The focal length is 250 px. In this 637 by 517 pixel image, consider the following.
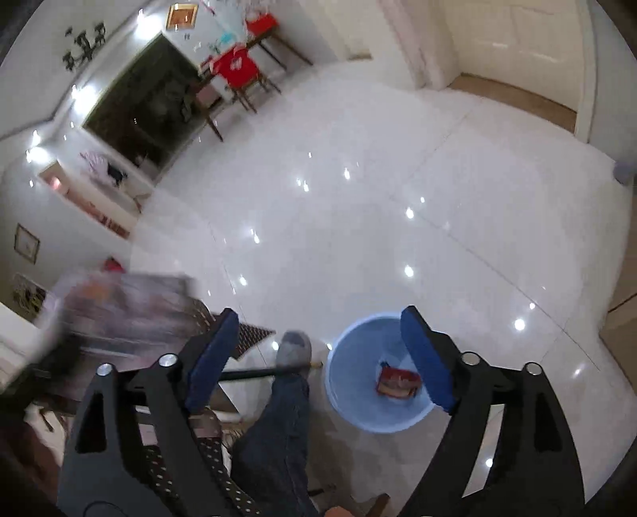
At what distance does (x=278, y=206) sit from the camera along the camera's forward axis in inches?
53.15

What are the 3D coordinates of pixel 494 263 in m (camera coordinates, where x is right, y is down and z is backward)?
(0.563, 0.058, -0.646)

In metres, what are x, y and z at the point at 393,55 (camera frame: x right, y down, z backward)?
(0.443, -1.140, -1.099)

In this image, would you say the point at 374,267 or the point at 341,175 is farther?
the point at 341,175

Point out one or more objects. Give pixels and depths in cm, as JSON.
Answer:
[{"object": "blue bucket", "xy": [350, 414], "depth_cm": 42.1}]

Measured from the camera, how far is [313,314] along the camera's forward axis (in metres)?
0.915

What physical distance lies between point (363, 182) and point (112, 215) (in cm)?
410.6

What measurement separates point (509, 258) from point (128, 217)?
15.290 ft

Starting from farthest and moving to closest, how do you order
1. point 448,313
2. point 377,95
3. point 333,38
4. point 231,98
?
1. point 231,98
2. point 333,38
3. point 377,95
4. point 448,313

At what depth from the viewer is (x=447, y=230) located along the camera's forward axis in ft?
2.582

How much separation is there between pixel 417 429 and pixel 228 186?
194.8 cm

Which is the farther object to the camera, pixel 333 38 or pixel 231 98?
pixel 231 98

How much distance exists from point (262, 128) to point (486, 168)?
1.954 meters

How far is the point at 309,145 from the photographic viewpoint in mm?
1505

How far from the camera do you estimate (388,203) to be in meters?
0.977

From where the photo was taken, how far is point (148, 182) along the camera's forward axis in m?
3.568

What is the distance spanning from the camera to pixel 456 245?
2.454ft

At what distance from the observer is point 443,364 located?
0.087 metres
